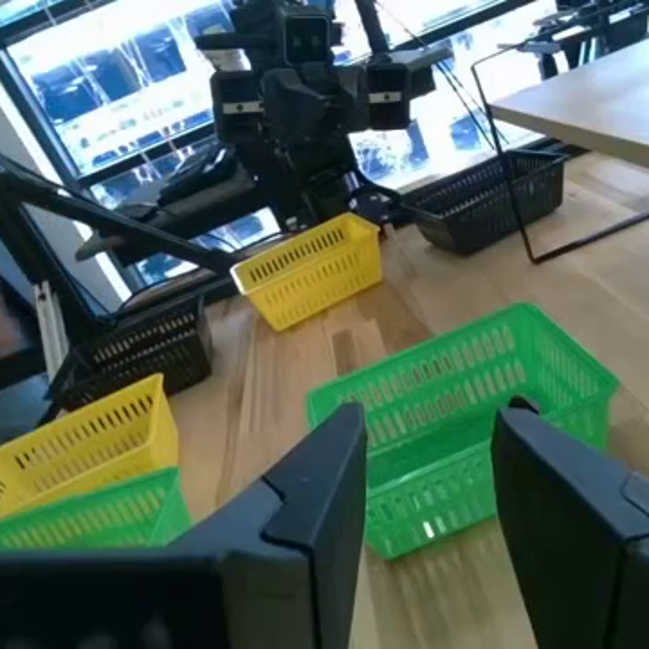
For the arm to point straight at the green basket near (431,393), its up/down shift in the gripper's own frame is 11.7 centimetres down.
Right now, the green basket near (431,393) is 27.2 centimetres from the gripper tips.
